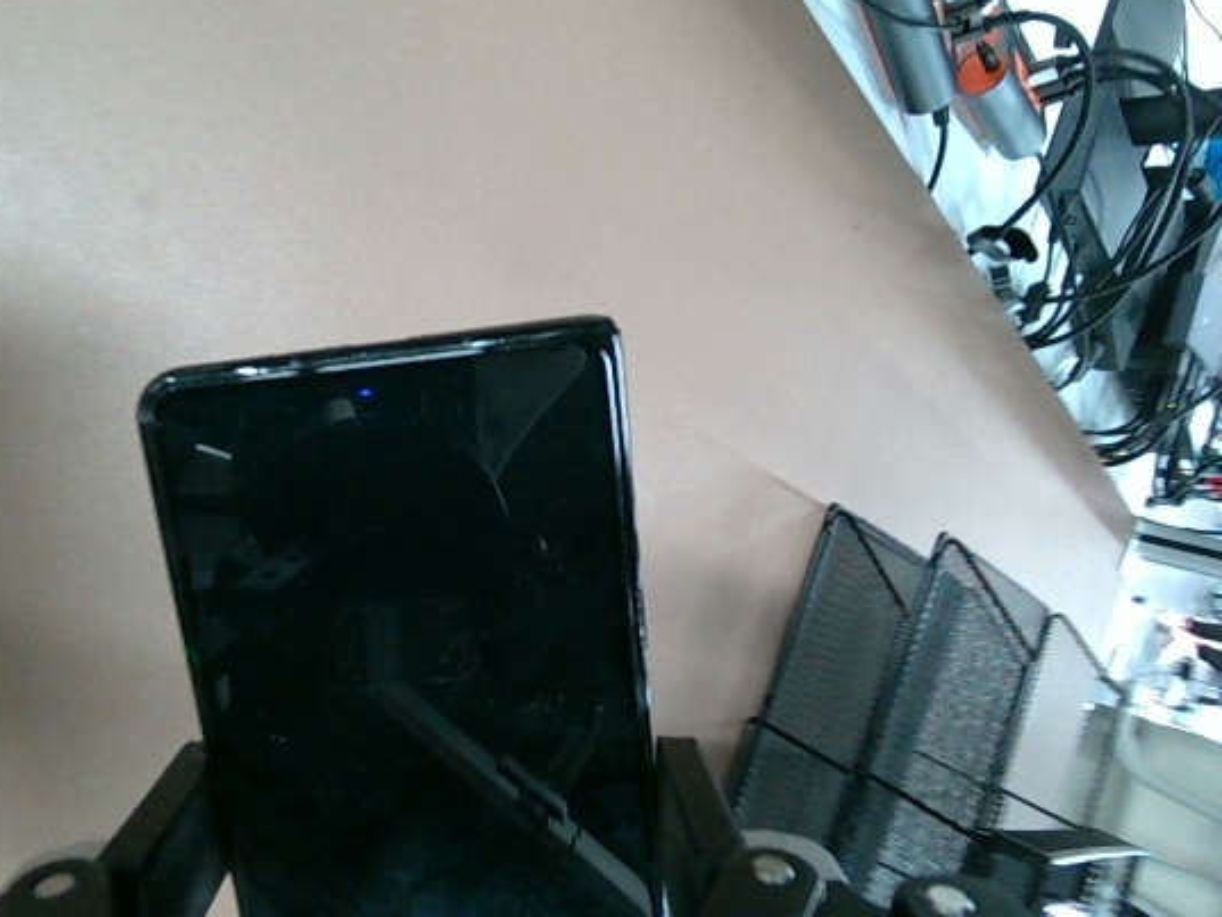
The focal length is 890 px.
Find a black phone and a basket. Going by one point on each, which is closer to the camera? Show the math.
Black phone: pixel (406, 654), depth ≈ 13.3 cm
Basket: pixel (925, 654), depth ≈ 51.3 cm
Depths: 13.3 < 51.3
Closer: black phone
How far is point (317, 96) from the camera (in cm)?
26.4
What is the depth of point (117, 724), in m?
0.26
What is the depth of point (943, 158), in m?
0.54
